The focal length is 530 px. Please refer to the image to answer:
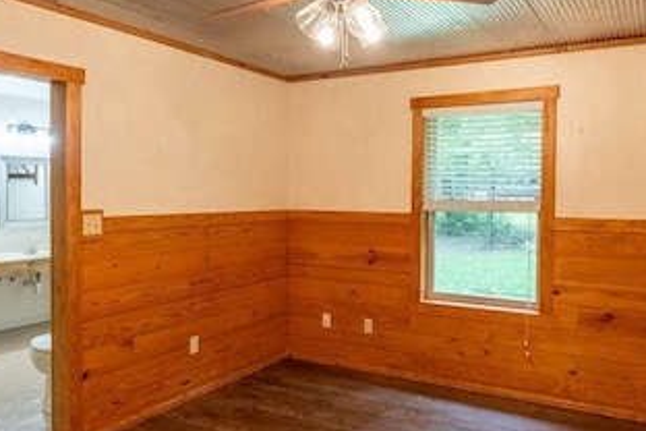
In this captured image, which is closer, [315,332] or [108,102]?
[108,102]

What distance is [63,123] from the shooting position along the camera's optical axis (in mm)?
2989

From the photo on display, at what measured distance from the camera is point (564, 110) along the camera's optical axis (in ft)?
11.2

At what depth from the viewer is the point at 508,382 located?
3.64 metres

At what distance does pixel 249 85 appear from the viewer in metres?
4.22

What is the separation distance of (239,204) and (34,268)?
2631mm

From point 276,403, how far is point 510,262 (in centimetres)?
191

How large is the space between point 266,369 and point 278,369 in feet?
0.33

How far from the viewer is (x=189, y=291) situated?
372cm

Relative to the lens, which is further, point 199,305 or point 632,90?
point 199,305

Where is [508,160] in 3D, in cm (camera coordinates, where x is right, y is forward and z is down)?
(134, 365, -40)

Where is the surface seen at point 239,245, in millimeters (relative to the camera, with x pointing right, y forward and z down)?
(-615, 4111, 222)

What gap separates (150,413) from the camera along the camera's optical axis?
3.49 metres

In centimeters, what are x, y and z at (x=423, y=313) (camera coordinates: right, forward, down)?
(78, 396, 74)

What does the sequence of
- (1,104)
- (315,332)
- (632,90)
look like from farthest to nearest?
(1,104) → (315,332) → (632,90)

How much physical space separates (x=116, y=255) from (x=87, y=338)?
19.0 inches

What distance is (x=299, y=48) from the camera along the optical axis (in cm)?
365

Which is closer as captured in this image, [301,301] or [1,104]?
[301,301]

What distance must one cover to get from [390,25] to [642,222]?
6.56 feet

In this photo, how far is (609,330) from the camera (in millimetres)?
3273

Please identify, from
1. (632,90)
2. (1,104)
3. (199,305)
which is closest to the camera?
(632,90)

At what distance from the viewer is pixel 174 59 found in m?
3.58

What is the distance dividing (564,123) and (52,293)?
3.31m
